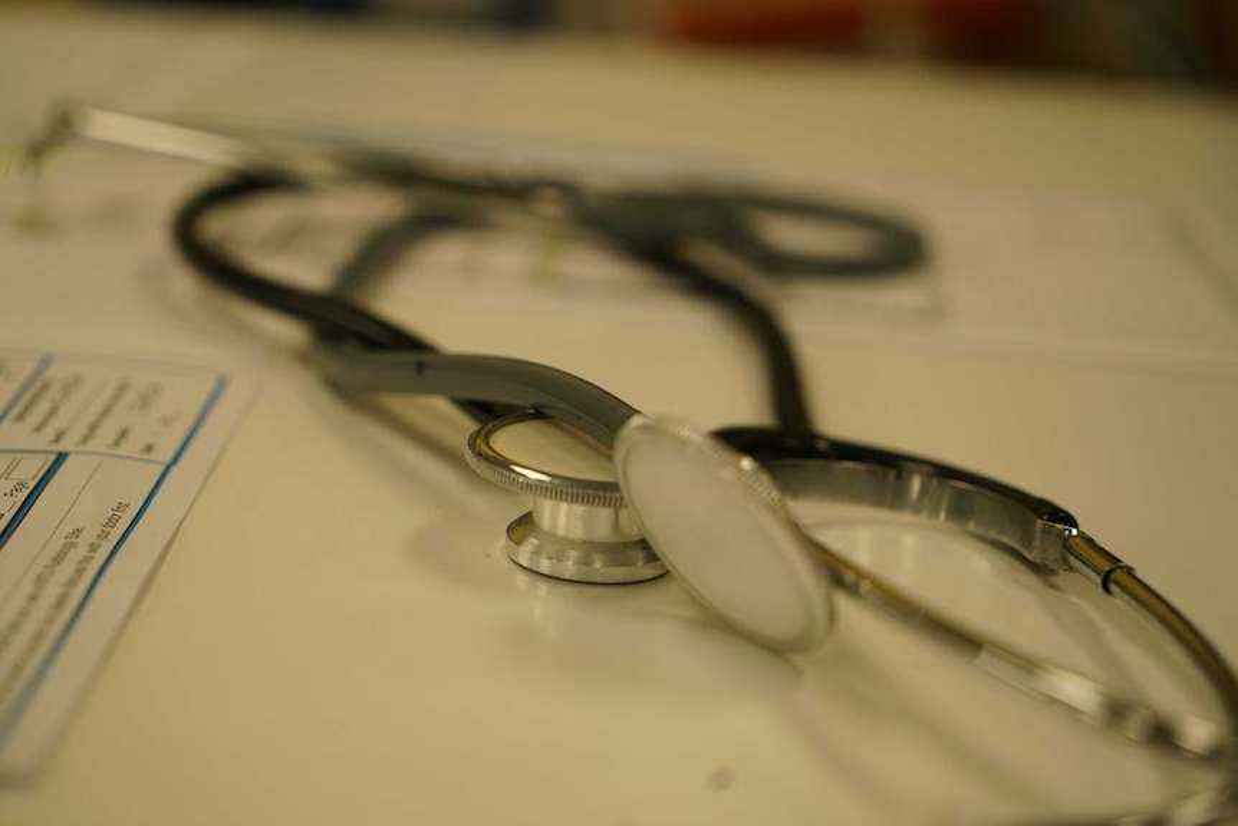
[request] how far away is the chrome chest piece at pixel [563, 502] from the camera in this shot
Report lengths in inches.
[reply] It's roughly 14.4in from the lens.
